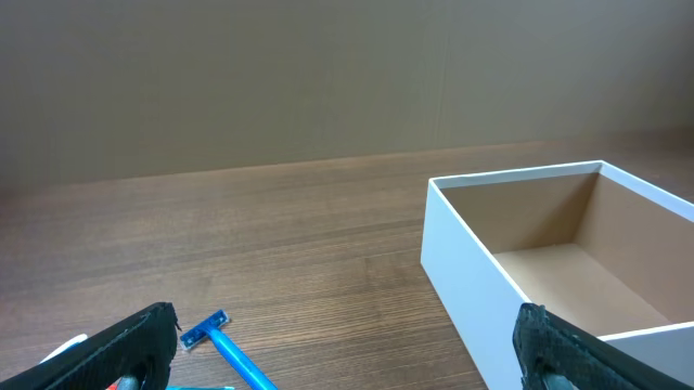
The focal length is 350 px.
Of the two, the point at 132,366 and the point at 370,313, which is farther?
the point at 370,313

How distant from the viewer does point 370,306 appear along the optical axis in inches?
12.97

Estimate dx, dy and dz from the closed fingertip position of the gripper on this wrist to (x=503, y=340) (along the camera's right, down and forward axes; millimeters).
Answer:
(100, 58, 126)

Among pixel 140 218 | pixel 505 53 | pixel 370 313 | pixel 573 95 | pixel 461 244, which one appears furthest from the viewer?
pixel 573 95

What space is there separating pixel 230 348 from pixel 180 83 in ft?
1.386

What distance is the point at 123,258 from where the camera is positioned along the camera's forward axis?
1.326 feet

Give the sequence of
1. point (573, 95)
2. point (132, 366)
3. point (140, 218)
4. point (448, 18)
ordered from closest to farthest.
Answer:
1. point (132, 366)
2. point (140, 218)
3. point (448, 18)
4. point (573, 95)

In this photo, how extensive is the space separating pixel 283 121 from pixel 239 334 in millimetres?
372

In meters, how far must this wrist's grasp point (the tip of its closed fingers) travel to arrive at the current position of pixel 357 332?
0.225

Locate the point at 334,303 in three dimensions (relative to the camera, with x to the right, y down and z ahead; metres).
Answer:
(-0.013, 0.102, 0.334)

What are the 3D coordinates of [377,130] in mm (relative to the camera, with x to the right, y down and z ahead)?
(53, -115, 619)

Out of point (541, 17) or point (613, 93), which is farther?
point (613, 93)

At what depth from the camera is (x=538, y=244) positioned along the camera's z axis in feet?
1.276

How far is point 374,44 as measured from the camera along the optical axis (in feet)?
1.796

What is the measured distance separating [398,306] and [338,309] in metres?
0.056

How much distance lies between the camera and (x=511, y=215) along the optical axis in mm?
362

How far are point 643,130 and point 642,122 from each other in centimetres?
1.8

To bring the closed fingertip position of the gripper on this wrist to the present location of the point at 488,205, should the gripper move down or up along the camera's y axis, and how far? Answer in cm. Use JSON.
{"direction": "up", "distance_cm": 2.4}

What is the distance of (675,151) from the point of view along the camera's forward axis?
61.5 centimetres

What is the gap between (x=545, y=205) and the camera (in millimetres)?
362

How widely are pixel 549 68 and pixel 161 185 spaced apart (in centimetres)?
68.6

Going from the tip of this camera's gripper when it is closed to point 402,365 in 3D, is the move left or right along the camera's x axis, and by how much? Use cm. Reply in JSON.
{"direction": "right", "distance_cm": 4.4}

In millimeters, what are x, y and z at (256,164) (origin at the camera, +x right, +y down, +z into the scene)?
(-160, -56, 617)

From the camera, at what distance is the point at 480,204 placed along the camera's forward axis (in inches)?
13.68

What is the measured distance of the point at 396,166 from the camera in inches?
23.47

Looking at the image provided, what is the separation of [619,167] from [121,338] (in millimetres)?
701

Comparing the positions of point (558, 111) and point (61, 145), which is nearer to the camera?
point (61, 145)
